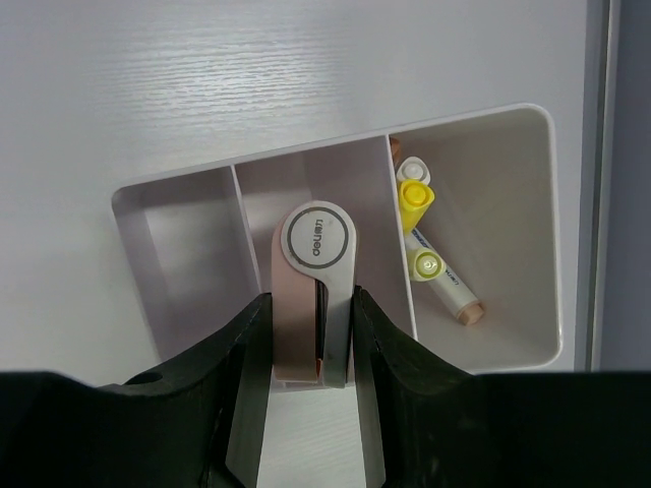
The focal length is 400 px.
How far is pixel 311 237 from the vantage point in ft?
0.463

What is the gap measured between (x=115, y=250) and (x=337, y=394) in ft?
0.566

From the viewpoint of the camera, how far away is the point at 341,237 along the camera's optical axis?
14.1 centimetres

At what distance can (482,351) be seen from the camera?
0.167 meters

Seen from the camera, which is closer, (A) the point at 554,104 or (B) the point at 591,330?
(A) the point at 554,104

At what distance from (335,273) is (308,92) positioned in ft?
0.479

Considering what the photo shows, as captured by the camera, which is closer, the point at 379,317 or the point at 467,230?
the point at 379,317

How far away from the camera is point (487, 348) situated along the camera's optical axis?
0.167 m

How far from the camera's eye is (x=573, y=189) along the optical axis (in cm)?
32.2

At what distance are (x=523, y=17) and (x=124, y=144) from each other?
276mm

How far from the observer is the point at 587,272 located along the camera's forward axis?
351 millimetres

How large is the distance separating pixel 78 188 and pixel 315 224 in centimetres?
14.7

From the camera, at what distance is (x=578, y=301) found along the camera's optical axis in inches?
13.75

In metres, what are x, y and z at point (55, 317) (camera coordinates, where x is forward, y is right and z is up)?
(0.218, -0.149, -0.039)

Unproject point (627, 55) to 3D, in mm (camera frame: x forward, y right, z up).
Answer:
(327, 247, 158)

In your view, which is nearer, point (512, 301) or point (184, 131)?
point (512, 301)

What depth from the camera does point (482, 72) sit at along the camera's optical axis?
0.907ft
